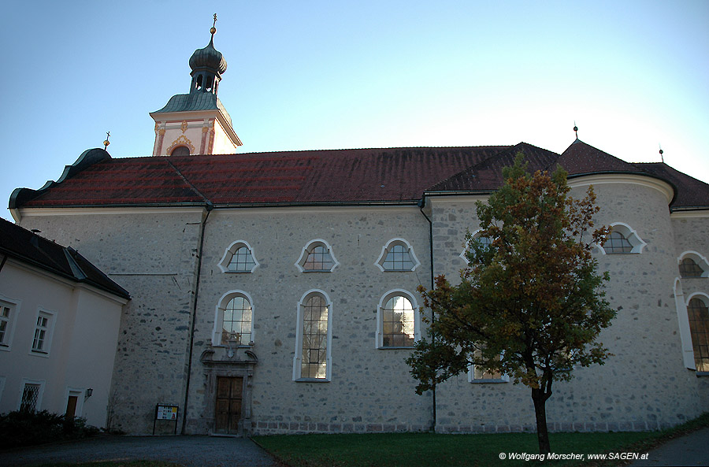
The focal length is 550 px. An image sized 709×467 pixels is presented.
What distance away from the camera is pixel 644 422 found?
15406 mm

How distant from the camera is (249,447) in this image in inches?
582

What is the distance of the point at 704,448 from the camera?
1118cm

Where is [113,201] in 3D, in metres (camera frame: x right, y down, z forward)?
(-9.34, -1.22, 21.19)

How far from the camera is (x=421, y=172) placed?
2192 cm

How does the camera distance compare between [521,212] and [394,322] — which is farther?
[394,322]

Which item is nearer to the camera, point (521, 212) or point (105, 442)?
point (521, 212)

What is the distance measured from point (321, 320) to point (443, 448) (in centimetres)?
711

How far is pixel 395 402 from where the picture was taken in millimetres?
17500

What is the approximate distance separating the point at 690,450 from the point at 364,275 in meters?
10.7

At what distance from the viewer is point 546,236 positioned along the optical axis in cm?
1039

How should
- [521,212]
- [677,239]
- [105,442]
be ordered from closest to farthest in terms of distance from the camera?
[521,212], [105,442], [677,239]

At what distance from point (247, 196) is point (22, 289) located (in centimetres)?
823

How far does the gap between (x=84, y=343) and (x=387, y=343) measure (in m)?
9.89

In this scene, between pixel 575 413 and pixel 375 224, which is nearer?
pixel 575 413

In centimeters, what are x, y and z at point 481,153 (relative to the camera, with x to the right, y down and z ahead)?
(545, -344, 2348)

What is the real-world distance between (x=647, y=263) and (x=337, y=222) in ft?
33.5

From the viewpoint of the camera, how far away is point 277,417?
17906 millimetres

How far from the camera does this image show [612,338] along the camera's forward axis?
16203 millimetres

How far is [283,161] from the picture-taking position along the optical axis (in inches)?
950

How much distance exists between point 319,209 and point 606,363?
10706 mm

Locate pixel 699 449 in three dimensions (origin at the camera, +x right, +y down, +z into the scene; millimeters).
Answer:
(7007, 4388, 11141)

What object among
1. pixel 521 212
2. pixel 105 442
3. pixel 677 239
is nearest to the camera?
pixel 521 212
